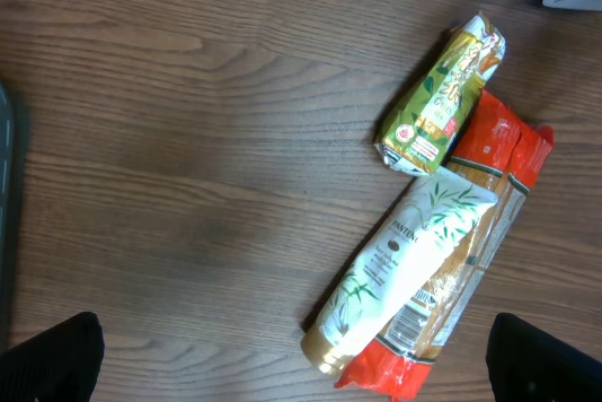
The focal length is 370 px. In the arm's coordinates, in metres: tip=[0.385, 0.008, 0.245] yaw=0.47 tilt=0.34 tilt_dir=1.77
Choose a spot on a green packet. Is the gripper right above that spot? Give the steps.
Green packet: at (424, 122)
Going straight down, the gripper lands at: (261, 205)
Gap right in the picture ≈ 0.132 m
Gap up in the picture ≈ 0.075 m
Picture right, in the arm's axes = (cos(yaw), sin(yaw)) = (cos(0.47), sin(0.47)) = (0.892, 0.453)
Picture up, in the arm's axes = (-sin(yaw), cos(yaw)) = (-0.453, 0.892)
Move = gap right · picture right + gap up · picture up = 0.132 · (0.892, 0.453) + 0.075 · (-0.453, 0.892) = (0.084, 0.127) m
New position = tip + move = (0.385, 0.008) + (0.084, 0.127) = (0.469, 0.135) m
Distance to move = √(0.084² + 0.127²) = 0.152 m
Lined up (within 0.02 m)? 0.152 ≥ 0.02, so no
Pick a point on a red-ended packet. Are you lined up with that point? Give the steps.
Red-ended packet: at (389, 370)
Going straight down, the gripper lands at: (261, 205)
Gap right in the picture ≈ 0.116 m
Gap up in the picture ≈ -0.147 m
Picture right, in the arm's axes = (cos(yaw), sin(yaw)) = (cos(0.47), sin(0.47)) = (0.892, 0.453)
Picture up, in the arm's axes = (-sin(yaw), cos(yaw)) = (-0.453, 0.892)
Move = gap right · picture right + gap up · picture up = 0.116 · (0.892, 0.453) + (-0.147) · (-0.453, 0.892) = (0.170, -0.079) m
New position = tip + move = (0.385, 0.008) + (0.170, -0.079) = (0.555, -0.071) m
Distance to move = √(0.170² + (-0.079)²) = 0.187 m
Lined up (within 0.02 m)? 0.187 ≥ 0.02, so no
